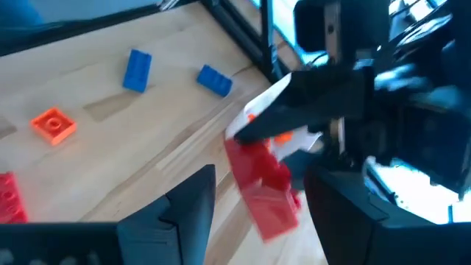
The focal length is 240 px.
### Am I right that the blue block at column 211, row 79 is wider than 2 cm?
Yes

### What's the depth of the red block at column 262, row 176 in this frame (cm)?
Roughly 14 cm from the viewpoint.

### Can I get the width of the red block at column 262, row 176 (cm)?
It's about 3 cm across.

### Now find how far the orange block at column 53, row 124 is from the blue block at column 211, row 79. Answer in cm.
Best guess: 25 cm.

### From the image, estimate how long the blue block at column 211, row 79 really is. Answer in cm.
I'd guess 6 cm.

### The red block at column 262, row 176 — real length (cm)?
Probably 6 cm.

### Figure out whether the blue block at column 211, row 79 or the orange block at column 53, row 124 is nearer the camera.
The orange block is in front.

